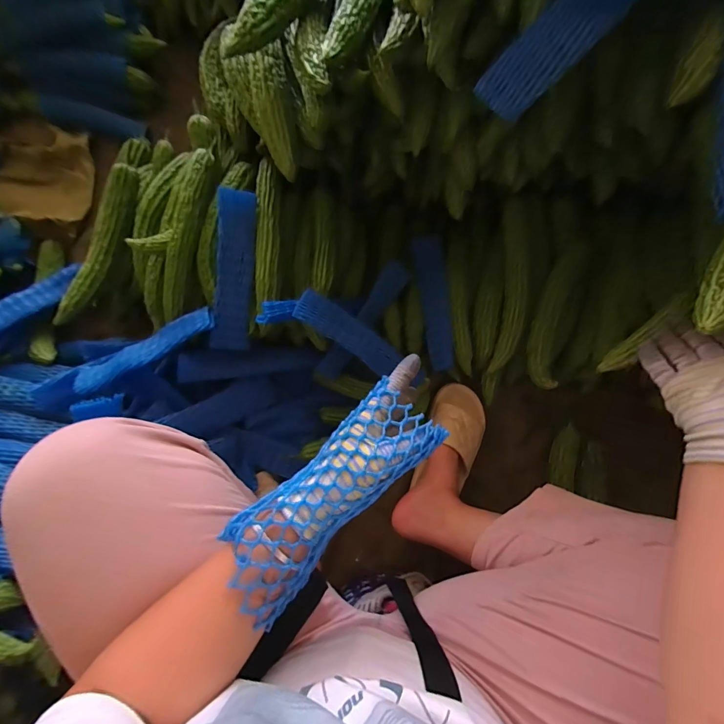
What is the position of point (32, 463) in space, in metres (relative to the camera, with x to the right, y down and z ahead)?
(-0.269, 0.083, 0.298)

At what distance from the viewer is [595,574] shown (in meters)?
0.376

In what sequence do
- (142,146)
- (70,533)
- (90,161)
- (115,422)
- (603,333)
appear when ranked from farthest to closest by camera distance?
1. (90,161)
2. (142,146)
3. (603,333)
4. (115,422)
5. (70,533)

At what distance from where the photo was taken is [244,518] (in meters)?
0.297

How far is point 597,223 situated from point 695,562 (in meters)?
0.489

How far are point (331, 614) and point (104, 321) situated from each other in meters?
0.680

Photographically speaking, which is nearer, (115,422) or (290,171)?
(115,422)

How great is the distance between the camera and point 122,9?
740 millimetres

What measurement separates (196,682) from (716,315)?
50.7cm

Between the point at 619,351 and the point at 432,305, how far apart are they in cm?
28.9

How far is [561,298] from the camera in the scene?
0.577 m

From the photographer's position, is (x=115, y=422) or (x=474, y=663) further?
(x=474, y=663)

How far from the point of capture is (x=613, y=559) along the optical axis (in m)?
0.375

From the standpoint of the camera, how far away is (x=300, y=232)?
59.9cm

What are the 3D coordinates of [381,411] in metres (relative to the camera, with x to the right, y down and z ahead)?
(0.018, 0.045, 0.328)

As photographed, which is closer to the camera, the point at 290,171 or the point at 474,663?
the point at 474,663

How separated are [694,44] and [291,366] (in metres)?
0.624

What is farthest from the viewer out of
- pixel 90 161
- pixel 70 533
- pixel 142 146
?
pixel 90 161

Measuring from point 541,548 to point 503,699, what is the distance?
15.4cm

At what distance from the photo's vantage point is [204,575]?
29.3cm

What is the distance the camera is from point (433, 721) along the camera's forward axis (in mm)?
278

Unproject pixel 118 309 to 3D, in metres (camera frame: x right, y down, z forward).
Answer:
(-0.477, -0.102, 0.715)

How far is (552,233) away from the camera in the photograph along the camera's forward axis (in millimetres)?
601
